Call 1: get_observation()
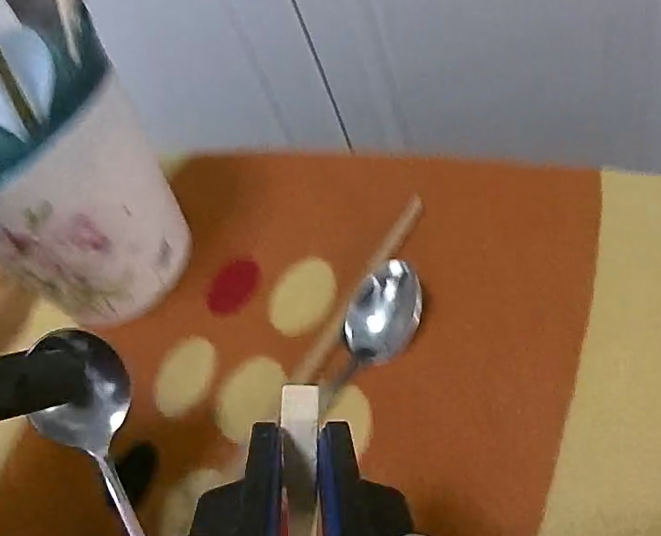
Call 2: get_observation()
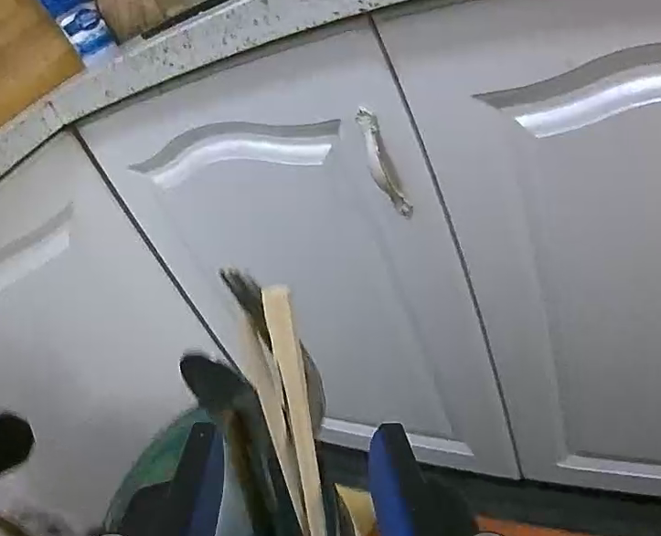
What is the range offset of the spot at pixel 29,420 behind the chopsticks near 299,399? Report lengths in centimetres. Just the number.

44.6

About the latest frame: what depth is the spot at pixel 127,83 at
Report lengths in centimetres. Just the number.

54.0

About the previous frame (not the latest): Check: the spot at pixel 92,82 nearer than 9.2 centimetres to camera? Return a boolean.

false

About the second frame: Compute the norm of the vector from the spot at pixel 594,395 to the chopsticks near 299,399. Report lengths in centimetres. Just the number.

51.3

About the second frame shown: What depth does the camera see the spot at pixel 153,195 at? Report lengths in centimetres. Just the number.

69.6

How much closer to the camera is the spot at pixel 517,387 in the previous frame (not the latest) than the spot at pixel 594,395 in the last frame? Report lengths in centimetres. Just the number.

36.6

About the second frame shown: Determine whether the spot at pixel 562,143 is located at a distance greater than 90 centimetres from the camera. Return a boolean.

false

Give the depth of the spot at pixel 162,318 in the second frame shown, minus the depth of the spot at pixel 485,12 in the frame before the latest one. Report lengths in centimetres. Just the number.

31.7

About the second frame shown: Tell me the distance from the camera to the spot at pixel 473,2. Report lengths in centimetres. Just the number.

36.2

